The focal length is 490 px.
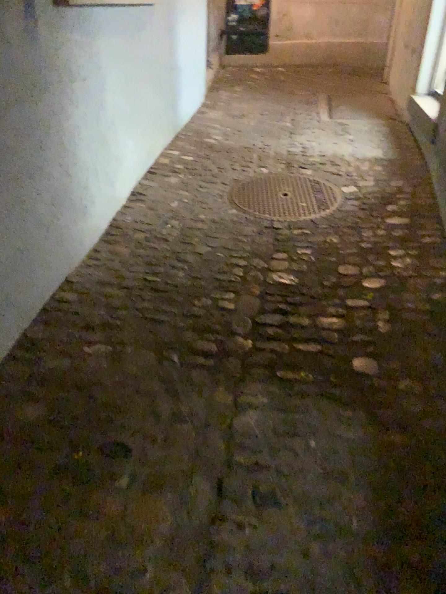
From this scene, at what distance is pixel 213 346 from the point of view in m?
1.88

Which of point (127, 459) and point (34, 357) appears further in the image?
point (34, 357)

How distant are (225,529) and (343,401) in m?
0.59

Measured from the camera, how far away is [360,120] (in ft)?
14.6

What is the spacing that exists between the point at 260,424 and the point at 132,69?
2.29 m

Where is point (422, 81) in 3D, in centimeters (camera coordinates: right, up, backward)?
(162, 169, -396)

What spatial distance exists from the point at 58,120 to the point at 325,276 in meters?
1.35

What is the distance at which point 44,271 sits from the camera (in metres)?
2.01

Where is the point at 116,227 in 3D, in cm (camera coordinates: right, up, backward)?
(-57, 34, -265)

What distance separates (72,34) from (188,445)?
71.0 inches

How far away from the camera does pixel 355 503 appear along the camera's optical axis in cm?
131

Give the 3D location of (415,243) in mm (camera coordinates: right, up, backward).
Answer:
(993, 241, -2518)

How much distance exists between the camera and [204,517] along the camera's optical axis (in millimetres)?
1299

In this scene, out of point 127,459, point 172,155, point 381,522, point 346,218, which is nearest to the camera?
point 381,522

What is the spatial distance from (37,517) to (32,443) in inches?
9.8

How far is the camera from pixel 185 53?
404cm

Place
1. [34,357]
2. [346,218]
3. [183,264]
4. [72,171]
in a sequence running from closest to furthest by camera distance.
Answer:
[34,357] → [72,171] → [183,264] → [346,218]

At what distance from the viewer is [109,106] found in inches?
102

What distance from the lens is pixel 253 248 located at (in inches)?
99.6

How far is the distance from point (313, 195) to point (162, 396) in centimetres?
191

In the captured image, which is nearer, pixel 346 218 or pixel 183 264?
pixel 183 264

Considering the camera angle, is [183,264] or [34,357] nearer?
[34,357]

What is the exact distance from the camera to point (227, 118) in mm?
4453
